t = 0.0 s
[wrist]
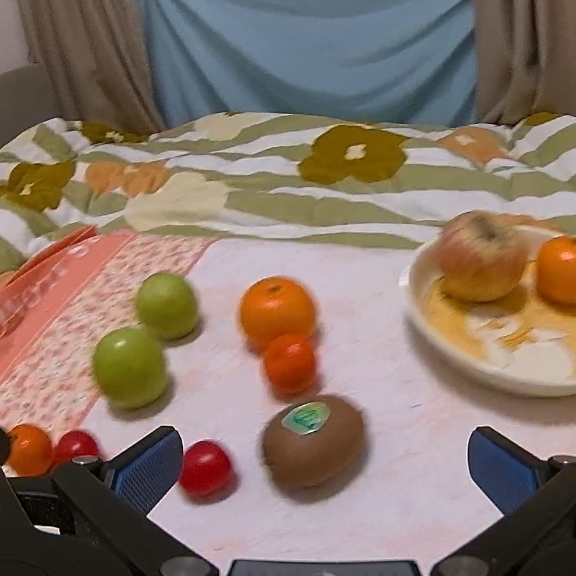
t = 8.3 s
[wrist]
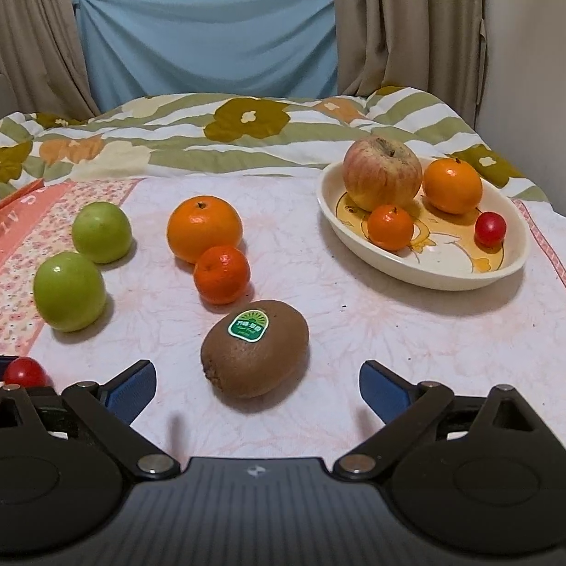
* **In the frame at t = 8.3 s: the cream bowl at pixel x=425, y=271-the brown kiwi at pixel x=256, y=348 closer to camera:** The brown kiwi
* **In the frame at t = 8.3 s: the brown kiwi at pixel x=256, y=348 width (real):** 6 cm
